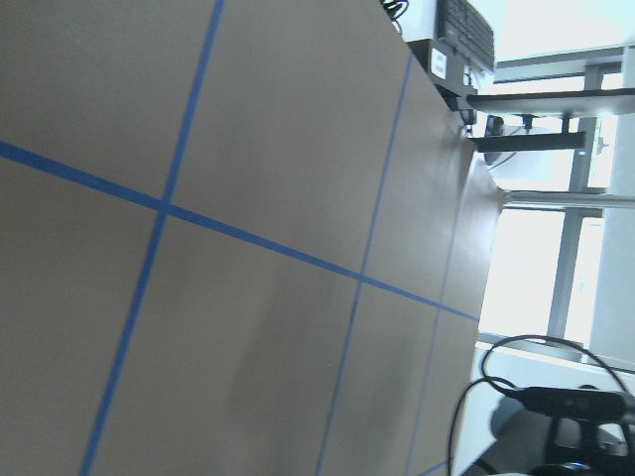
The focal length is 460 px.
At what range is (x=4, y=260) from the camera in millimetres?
307

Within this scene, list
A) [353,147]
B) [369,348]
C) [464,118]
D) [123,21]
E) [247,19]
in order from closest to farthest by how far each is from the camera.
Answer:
[123,21], [247,19], [353,147], [369,348], [464,118]

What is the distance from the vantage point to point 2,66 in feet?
0.97

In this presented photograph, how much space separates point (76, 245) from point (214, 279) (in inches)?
5.53

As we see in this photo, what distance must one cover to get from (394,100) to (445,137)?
219 mm

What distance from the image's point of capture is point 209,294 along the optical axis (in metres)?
0.45

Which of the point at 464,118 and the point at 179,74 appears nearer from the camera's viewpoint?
the point at 179,74

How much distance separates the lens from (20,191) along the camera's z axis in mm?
312

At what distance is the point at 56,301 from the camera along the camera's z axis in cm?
33.7

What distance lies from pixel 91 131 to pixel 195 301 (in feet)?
0.58

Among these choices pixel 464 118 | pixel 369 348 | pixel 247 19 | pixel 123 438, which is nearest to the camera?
pixel 123 438

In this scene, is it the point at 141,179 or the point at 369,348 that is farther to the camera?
the point at 369,348

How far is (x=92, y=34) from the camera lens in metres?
0.34

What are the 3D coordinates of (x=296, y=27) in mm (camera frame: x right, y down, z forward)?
(-24, -241, 522)

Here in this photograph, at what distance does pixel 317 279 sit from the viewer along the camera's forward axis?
0.60 m

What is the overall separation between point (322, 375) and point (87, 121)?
0.43 m

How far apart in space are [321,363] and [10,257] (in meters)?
0.41

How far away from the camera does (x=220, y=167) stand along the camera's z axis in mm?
451

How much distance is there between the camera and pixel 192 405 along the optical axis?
1.472ft

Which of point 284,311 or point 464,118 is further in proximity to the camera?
point 464,118

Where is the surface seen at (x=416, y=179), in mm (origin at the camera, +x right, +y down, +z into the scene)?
(173, -105, 807)

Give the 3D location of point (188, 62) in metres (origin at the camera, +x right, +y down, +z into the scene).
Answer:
(-0.116, -0.158, 0.411)

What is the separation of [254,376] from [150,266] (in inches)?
7.52
